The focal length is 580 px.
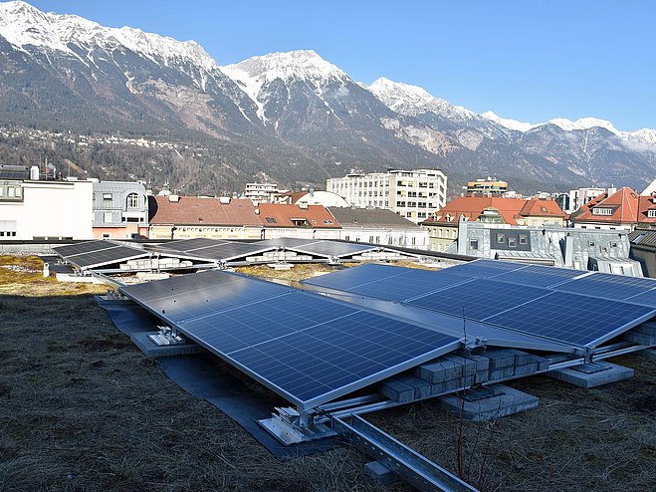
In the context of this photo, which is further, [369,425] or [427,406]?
[427,406]

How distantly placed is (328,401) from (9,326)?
19221 mm

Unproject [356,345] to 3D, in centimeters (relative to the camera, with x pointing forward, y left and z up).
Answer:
(1642, -82, -280)

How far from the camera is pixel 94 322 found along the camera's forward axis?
27745 mm

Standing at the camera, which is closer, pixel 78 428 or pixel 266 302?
pixel 78 428

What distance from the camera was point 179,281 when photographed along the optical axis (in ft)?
99.1

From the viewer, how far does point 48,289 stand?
37.8m

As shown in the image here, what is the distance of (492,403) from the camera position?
51.0 ft

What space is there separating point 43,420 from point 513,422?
11853 mm

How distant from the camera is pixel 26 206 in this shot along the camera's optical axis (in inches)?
2517

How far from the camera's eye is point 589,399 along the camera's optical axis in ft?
55.5

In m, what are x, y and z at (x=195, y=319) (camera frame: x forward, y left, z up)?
(21.86, 4.95, -2.74)

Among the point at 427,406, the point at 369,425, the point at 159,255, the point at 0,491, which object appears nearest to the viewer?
the point at 0,491

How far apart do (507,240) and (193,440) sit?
5111cm

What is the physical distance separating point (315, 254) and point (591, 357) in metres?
36.8

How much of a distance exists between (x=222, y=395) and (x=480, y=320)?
35.5 feet

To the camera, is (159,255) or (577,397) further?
(159,255)

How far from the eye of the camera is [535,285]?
2784cm

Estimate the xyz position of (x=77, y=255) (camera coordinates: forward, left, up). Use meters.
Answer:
(48.96, 20.92, -0.79)

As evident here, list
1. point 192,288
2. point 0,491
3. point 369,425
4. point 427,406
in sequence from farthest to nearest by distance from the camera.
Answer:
point 192,288 → point 427,406 → point 369,425 → point 0,491

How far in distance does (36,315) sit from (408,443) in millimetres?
22969

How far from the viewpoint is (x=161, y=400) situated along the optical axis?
1650 centimetres

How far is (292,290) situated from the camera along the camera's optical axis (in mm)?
24288
